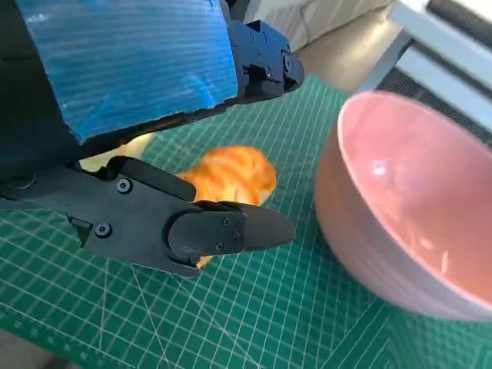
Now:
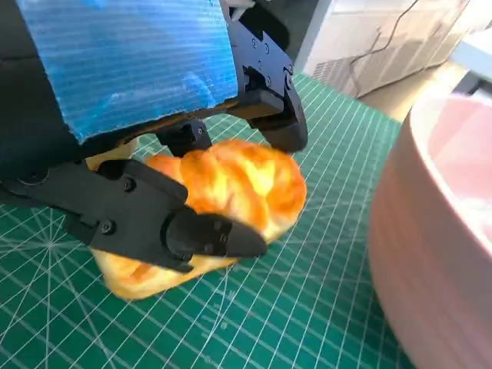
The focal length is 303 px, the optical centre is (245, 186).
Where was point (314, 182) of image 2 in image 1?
[277, 149]
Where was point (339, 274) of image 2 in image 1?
[297, 214]
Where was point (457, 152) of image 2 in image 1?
[371, 129]
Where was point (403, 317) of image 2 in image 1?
[331, 234]
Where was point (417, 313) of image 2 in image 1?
[337, 232]
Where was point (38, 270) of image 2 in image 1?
hidden
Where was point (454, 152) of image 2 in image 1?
[369, 130]
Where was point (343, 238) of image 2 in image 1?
[298, 189]
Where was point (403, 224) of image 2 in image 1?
[331, 186]
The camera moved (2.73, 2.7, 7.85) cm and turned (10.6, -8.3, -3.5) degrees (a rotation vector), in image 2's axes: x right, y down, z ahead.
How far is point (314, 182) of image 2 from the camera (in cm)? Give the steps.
Same point in image 1: (277, 149)
Lens distortion: small
Without the rotation = (277, 149) rotated by (-10.6, 8.3, 3.5) degrees = (323, 209)
Parallax in y = 209 − 182 = 27 px
Pixels from centre = 209 − 186 = 23 px
Depth = (focal length × move down − pixels from centre × move ahead) ÷ parallax = (303 × 2.7 − 23 × 7.85) ÷ 27 = (818.1 − 180.55) ÷ 27 = 637.55 ÷ 27 = 23.6 cm
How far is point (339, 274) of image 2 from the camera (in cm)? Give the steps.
Same point in image 1: (297, 214)
Lens distortion: small
Without the rotation = (297, 214) rotated by (-10.6, 8.3, 3.5) degrees = (343, 279)
Parallax in y = 279 − 274 = 5 px, too small to triangulate
Depth ≈ 18.1 cm
